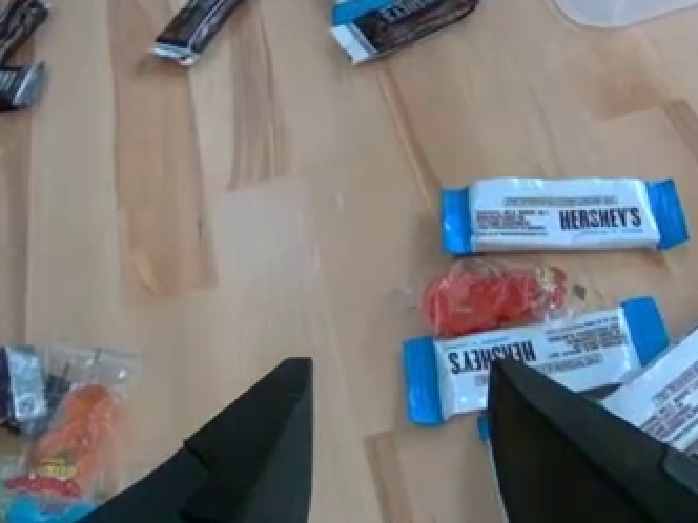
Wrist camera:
1. wondering how long the red sweet located at (497, 295) is
No need to be exact.
55 millimeters
2. Compute the depth of the red sweet located at (497, 295) in camera coordinates. No need to be exact.
247 millimeters
3. The red sweet located at (497, 295) width? No need to be exact.
22 millimeters
